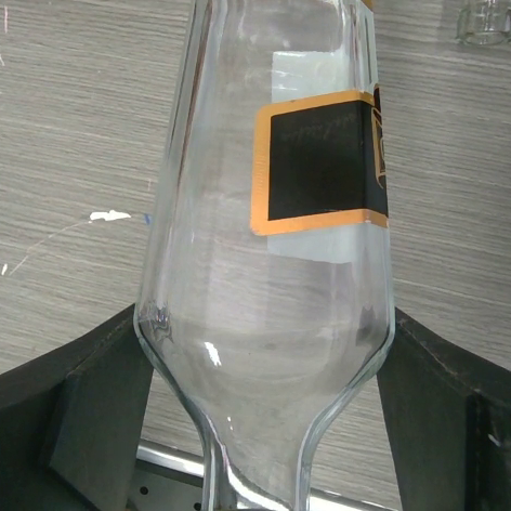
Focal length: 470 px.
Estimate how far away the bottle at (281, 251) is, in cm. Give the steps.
Real size ~ 6.5 cm
Edge pixels: (146, 251), (389, 251)
Size in pixels = 389 - 146 = 243 px
Distance from the camera = focal length * real size / size in pixels = 470 * 6.5 / 243 = 12.6 cm
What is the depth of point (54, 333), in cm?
33.4
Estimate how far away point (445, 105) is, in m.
0.281
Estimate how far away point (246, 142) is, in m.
0.128
